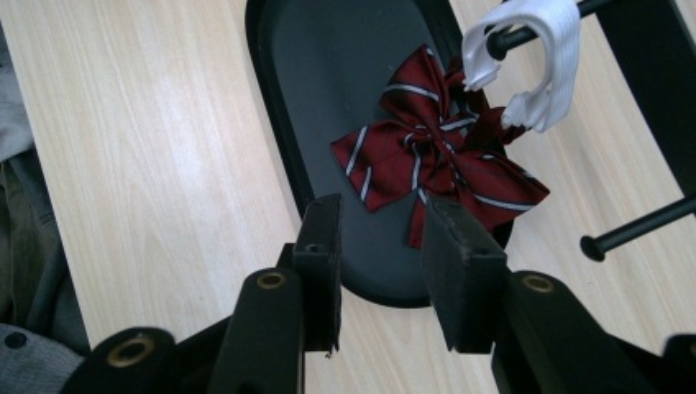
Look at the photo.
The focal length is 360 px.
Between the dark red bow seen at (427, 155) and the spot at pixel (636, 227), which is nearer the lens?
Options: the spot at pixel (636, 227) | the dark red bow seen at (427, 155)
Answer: the spot at pixel (636, 227)
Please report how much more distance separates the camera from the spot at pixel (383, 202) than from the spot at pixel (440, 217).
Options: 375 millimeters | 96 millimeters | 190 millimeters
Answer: 190 millimeters
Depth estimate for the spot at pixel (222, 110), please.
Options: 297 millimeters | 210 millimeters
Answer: 297 millimeters
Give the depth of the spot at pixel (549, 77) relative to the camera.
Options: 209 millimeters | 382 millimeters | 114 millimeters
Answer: 114 millimeters
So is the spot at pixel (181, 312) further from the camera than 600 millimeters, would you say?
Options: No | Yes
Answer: No
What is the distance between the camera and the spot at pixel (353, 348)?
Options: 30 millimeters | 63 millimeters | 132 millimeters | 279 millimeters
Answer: 279 millimeters
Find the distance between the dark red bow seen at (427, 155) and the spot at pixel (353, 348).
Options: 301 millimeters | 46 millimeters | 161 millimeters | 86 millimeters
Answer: 161 millimeters
